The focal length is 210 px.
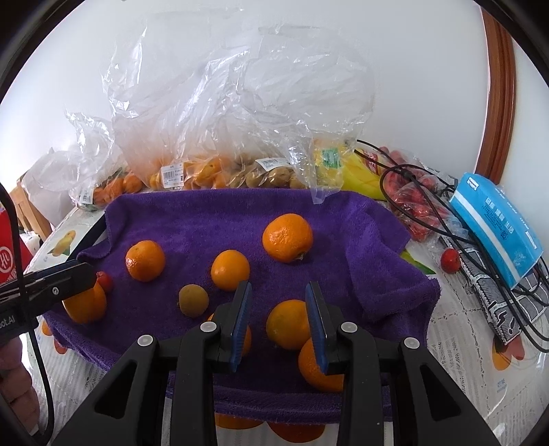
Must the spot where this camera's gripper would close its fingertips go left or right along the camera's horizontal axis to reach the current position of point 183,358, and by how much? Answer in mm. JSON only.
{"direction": "left", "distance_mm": 33}

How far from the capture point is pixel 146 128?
8.12 inches

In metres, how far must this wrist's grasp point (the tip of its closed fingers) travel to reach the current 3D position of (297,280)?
0.05

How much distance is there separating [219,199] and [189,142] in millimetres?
101

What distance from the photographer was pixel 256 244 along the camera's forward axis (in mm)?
211

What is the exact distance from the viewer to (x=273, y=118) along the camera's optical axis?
0.627 ft

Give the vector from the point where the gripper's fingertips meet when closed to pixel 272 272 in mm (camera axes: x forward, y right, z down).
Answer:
(55, -6, -1)

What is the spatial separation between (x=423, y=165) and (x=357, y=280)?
285 mm

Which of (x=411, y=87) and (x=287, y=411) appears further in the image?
(x=411, y=87)

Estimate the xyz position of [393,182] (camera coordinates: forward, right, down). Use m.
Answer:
(0.246, 0.153, -0.068)

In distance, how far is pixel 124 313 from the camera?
0.473 feet

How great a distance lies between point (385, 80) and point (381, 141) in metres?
0.12

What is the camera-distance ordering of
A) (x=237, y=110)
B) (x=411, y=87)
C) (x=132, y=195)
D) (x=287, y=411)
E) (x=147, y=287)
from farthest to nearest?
1. (x=411, y=87)
2. (x=132, y=195)
3. (x=237, y=110)
4. (x=147, y=287)
5. (x=287, y=411)

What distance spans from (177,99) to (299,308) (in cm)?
25.0

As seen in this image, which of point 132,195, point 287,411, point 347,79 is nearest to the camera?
point 287,411

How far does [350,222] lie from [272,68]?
17.1 cm

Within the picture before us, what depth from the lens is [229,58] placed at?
5.94 inches

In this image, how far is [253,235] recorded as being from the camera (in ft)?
0.73

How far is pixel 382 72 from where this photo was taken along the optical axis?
0.859 ft

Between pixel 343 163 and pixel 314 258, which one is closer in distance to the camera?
pixel 314 258

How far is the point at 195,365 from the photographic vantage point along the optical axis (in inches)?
2.16

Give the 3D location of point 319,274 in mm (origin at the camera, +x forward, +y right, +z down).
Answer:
(179, 36, 36)

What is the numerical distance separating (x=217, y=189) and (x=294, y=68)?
159mm

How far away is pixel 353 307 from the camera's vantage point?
15.1cm

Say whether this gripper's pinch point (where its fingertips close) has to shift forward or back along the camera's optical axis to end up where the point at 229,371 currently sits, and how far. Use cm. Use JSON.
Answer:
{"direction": "back", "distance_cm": 6.5}

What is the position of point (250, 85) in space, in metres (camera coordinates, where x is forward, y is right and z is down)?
(0.177, -0.028, -0.151)

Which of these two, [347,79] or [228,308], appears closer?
[228,308]
